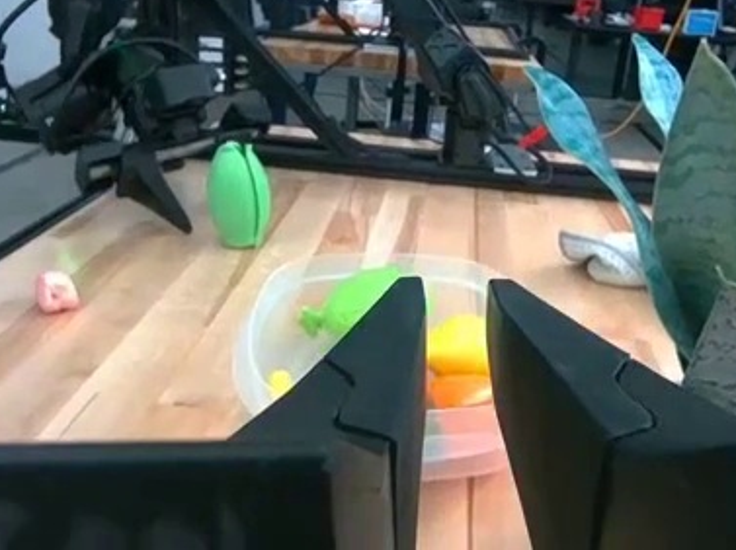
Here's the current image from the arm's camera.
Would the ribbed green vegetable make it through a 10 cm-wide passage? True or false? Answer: true
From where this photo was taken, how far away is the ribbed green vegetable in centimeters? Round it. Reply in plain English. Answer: 52 cm or so.
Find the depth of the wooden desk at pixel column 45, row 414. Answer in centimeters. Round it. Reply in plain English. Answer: Approximately 34 cm.
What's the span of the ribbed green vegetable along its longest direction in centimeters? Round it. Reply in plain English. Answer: It's 9 cm long.
